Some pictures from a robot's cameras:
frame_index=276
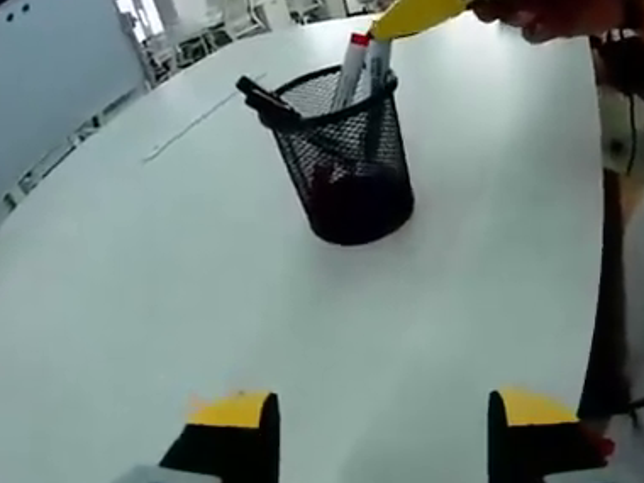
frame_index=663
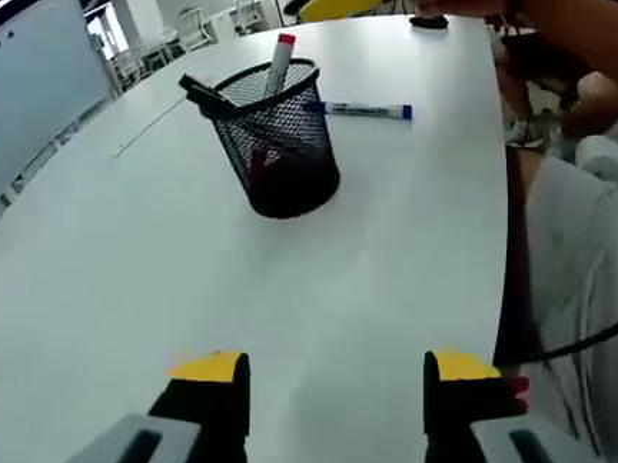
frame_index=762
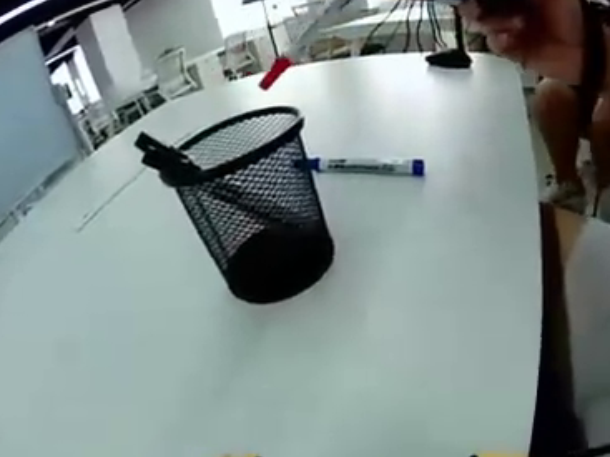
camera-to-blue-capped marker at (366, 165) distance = 12.3 inches
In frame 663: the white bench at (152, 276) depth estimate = 9.2 inches
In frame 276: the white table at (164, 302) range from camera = 10.4 inches
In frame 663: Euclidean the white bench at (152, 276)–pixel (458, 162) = 10.9 inches
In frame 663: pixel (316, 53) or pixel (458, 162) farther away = pixel (316, 53)
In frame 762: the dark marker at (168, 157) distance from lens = 7.0 inches
